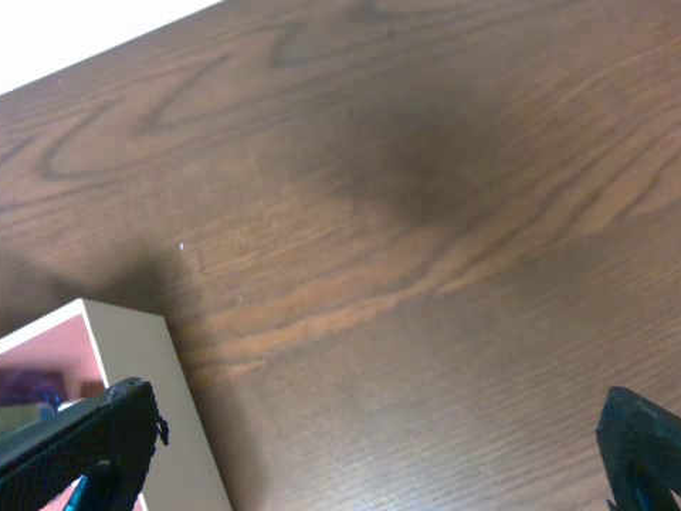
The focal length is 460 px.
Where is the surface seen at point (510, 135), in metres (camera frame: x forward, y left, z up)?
(0.365, -0.138, 0.098)

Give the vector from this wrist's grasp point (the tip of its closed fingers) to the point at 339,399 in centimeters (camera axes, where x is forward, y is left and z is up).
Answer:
(24.4, 0.6, -7.1)

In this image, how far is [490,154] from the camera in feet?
1.197

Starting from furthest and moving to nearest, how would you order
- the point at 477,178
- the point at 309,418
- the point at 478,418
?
1. the point at 477,178
2. the point at 309,418
3. the point at 478,418

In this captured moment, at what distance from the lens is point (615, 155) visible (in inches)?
13.54

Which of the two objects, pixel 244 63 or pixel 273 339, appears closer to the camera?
pixel 273 339

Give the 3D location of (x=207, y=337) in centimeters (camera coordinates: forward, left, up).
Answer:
(37.2, 10.4, -6.4)

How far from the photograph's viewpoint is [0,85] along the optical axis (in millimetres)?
476

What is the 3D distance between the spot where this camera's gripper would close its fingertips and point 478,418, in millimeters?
252

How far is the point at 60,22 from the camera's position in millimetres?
432

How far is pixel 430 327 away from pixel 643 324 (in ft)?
0.491

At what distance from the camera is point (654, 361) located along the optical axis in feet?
0.992

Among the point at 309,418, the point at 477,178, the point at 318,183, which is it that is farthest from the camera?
the point at 318,183

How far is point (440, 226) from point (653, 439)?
0.954 ft

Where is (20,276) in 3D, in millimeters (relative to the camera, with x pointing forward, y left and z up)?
(422, 280, -18)

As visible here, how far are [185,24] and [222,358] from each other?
0.328 meters

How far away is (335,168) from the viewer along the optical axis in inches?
15.30

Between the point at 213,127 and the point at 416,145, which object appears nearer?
the point at 416,145

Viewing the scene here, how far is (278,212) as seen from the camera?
0.388 metres

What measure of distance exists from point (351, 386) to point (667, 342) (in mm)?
225

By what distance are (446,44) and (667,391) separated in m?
0.324

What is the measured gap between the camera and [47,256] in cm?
42.2

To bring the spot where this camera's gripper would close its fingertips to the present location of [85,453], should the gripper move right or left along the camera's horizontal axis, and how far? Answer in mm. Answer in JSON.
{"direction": "left", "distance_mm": 48}

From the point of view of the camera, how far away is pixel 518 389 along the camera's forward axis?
31.6 cm

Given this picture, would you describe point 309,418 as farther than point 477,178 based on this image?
No

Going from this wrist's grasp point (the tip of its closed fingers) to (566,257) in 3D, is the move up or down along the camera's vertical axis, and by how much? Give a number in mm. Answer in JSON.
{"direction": "up", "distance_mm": 33}
